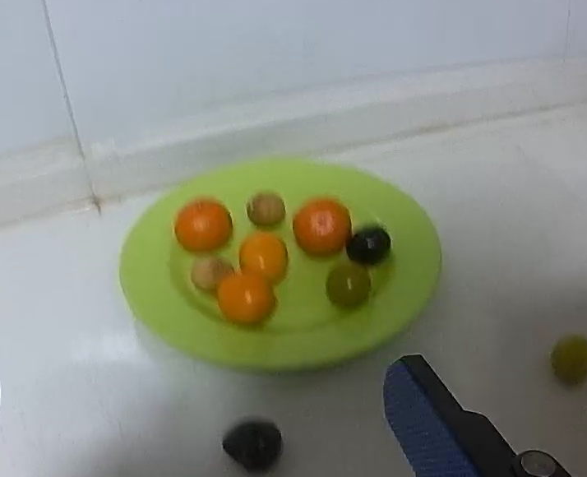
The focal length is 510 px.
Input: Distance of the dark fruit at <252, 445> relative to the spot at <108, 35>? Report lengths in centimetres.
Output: 32.2
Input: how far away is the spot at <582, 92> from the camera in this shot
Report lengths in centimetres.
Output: 58.3
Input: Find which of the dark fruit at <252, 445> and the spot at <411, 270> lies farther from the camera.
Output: spot at <411, 270>
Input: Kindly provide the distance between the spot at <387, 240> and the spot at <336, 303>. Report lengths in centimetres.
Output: 5.9
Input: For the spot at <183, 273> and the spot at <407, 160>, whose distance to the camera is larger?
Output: spot at <407, 160>
